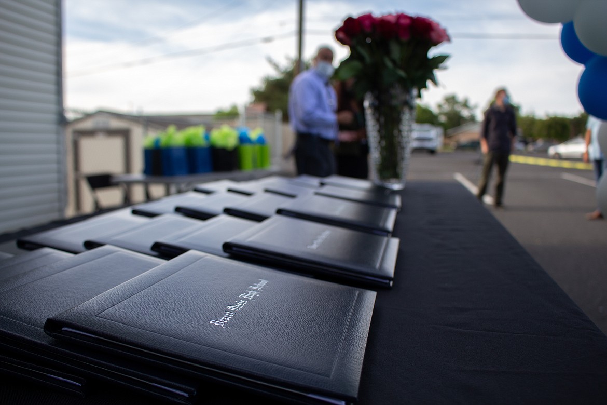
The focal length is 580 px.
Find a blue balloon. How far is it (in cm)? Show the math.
Location: (574, 45)
Edges: (563, 24), (585, 63)
Size in the image = sqrt((585 - 563)^2 + (63 - 24)^2) = 45 px
Real size: about 20.7 cm
Depth = focal length * real size / size in the image = 580 * 20.7 / 45 = 266.8 cm
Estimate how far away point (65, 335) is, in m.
1.658
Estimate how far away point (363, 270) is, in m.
1.996
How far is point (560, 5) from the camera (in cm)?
243.7
